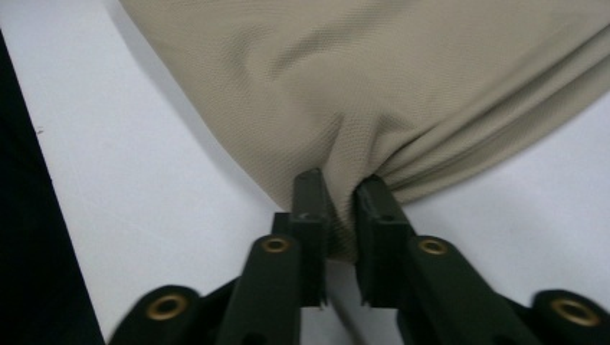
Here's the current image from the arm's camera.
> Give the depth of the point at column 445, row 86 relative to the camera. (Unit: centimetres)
11.3
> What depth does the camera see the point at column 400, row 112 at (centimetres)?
10.4
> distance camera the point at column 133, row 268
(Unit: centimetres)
10.8
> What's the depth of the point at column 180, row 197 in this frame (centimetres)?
11.8
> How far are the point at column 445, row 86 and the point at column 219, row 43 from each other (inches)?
3.5
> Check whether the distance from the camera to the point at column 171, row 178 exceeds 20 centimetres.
No
